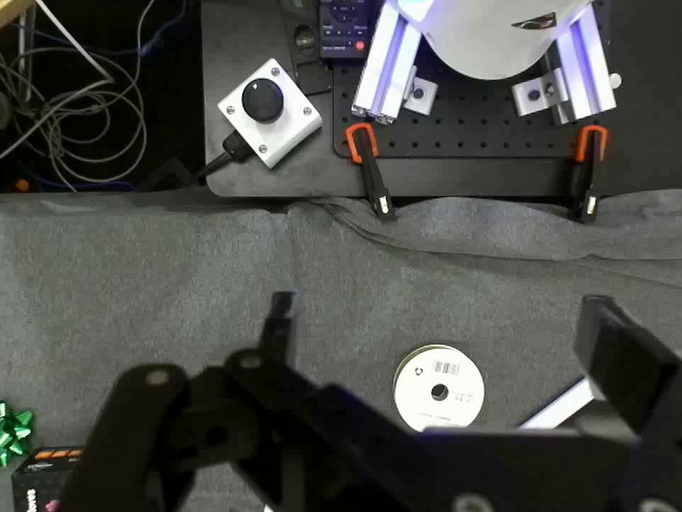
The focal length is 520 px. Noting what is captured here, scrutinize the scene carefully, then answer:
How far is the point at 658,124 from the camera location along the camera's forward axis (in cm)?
59.3

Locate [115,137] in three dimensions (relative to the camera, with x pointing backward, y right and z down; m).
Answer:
(-1.313, -0.564, -0.296)

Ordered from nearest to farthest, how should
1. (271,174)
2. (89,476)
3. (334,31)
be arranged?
(89,476) → (334,31) → (271,174)

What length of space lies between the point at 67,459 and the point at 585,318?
569mm

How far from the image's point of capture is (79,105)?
1.303 meters

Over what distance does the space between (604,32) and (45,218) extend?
0.645 metres

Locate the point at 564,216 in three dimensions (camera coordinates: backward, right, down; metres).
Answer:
(-0.584, 0.251, -0.044)

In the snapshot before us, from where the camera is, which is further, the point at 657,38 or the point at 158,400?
the point at 657,38

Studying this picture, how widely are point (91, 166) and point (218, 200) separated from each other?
87.6cm

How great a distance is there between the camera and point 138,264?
1.874ft

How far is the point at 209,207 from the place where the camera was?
58.9 centimetres

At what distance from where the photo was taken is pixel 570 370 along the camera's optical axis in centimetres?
61.1

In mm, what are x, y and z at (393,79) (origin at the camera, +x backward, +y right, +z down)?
(-530, 53, -179)

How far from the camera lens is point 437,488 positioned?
72 mm

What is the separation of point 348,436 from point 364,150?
19.19 inches

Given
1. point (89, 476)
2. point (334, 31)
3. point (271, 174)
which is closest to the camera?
point (89, 476)

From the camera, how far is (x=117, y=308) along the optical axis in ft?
1.881

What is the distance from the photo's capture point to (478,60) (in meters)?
0.502

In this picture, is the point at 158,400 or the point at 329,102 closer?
the point at 158,400

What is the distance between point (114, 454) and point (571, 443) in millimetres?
80

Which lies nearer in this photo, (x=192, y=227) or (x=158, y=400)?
(x=158, y=400)

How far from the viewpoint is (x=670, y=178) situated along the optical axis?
23.61 inches

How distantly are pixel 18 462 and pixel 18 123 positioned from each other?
102.6 cm
